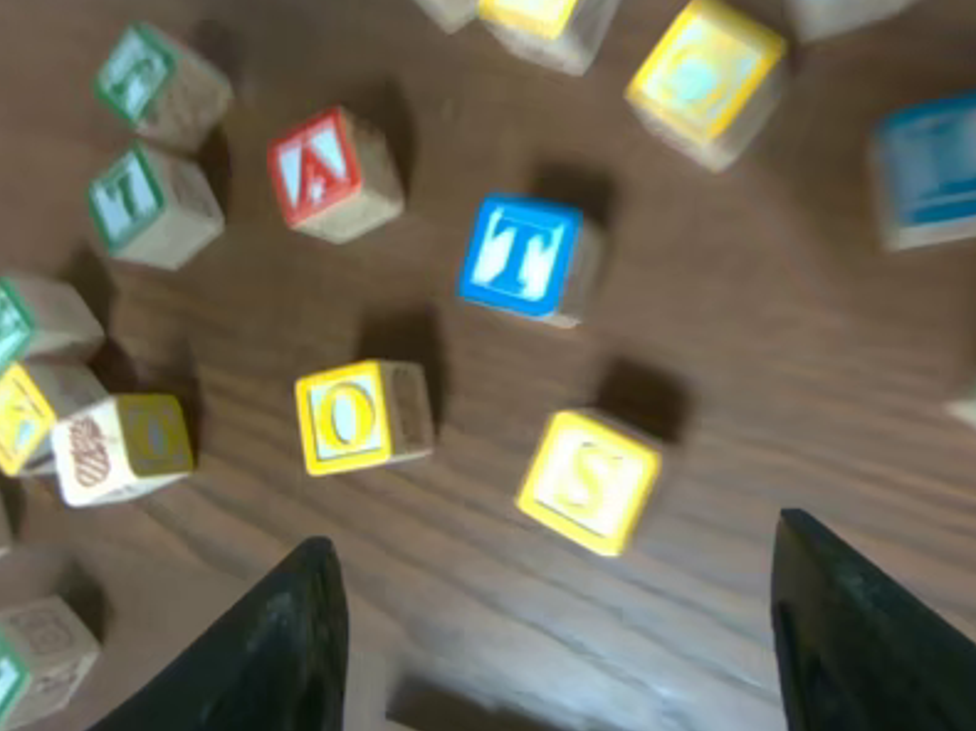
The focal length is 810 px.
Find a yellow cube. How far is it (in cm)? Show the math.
Location: (596, 465)
Opposite edges: (564, 535), (616, 423)
Apparent span = √((616 - 564)² + (535 - 423)²) = 123 px
Actual span ≈ 3.3 cm
Depth = focal length × actual span / apparent span = 810 × 3.3 / 123 = 21.7 cm
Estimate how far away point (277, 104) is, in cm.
30.0
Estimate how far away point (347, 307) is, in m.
0.28
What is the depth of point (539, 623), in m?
0.24
